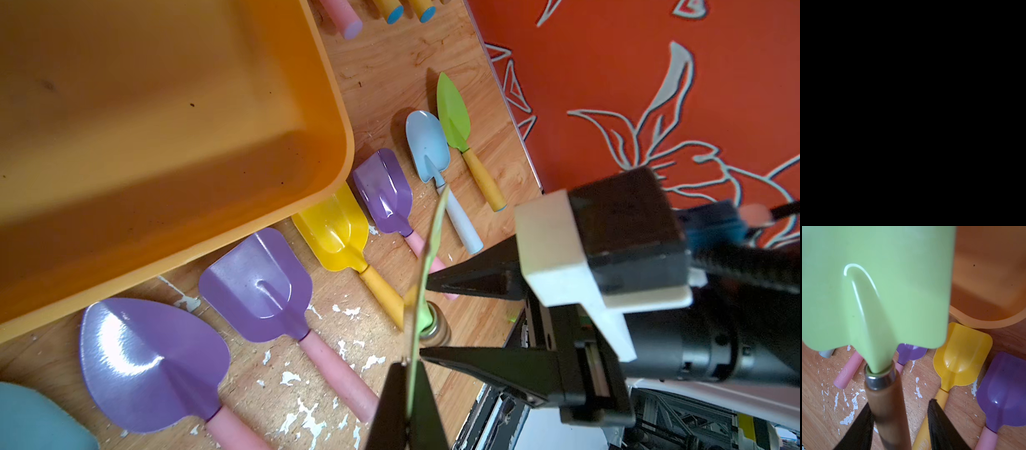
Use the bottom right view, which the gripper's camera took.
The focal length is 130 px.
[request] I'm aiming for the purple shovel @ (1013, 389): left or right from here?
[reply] To reach the purple shovel @ (1013, 389), the hand has to go right.
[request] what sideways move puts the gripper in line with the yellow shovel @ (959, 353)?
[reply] The left/right displacement of the yellow shovel @ (959, 353) relative to the tool tip is 9.2 cm right.
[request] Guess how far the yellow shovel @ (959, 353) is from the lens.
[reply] The z-distance from the camera to the yellow shovel @ (959, 353) is 20.4 cm.
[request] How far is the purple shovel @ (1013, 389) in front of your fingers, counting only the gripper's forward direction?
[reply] Depth-wise, along the approach, the purple shovel @ (1013, 389) lies in front of the fingers by 6.4 cm.
